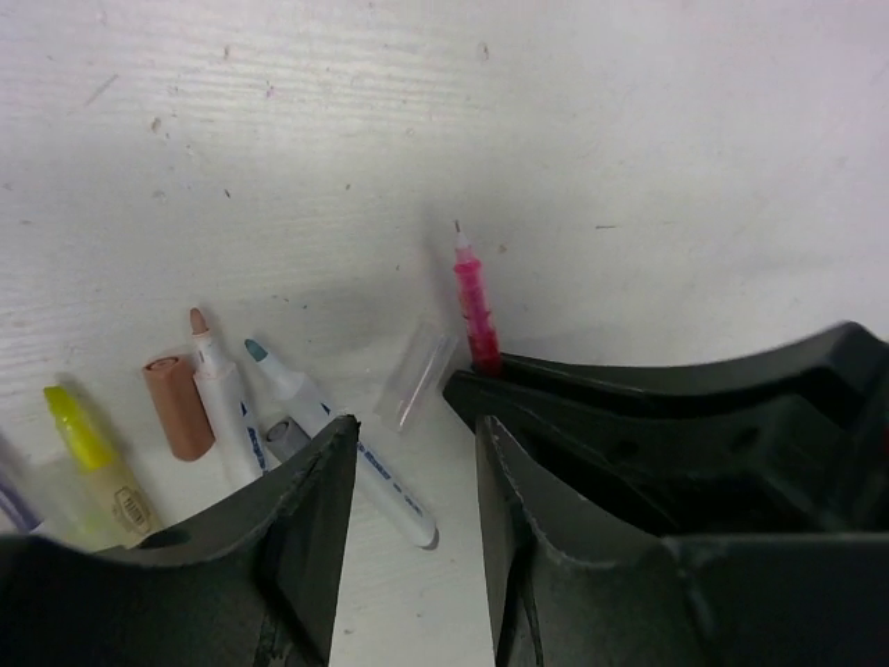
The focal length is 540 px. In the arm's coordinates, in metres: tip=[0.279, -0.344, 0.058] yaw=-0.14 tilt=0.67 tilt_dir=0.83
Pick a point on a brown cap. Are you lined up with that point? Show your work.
Brown cap: at (177, 403)
Spot straight below the gripper: (371, 369)
Offset right in the image ≈ -0.061 m
Offset up in the image ≈ 0.000 m
Image right, in the arm's axes = (cos(yaw), sin(yaw)) = (cos(-0.14), sin(-0.14)) = (0.990, -0.140)
Image up, in the arm's axes = (-sin(yaw), cos(yaw)) = (0.140, 0.990)
Move = offset right * image right + offset up * image up = -0.061 * (0.990, -0.140) + 0.000 * (0.140, 0.990) = (-0.060, 0.009) m
Goal = tip + move = (0.279, -0.344) + (-0.060, 0.009) = (0.219, -0.335) m
Length of the move = sqrt((-0.060)^2 + 0.009^2) = 0.061 m
Lined up (within 0.02 m)? 0.061 >= 0.02, so no
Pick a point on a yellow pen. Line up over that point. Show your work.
Yellow pen: at (109, 480)
Spot straight below the gripper: (371, 369)
Offset right in the image ≈ -0.082 m
Offset up in the image ≈ -0.021 m
Image right, in the arm's axes = (cos(yaw), sin(yaw)) = (cos(-0.14), sin(-0.14)) = (0.990, -0.140)
Image up, in the arm's axes = (-sin(yaw), cos(yaw)) = (0.140, 0.990)
Move = offset right * image right + offset up * image up = -0.082 * (0.990, -0.140) + (-0.021) * (0.140, 0.990) = (-0.084, -0.009) m
Goal = tip + move = (0.279, -0.344) + (-0.084, -0.009) = (0.195, -0.353) m
Length of the move = sqrt((-0.084)^2 + (-0.009)^2) = 0.084 m
Lined up to begin with (within 0.02 m)? 0.084 >= 0.02, so no
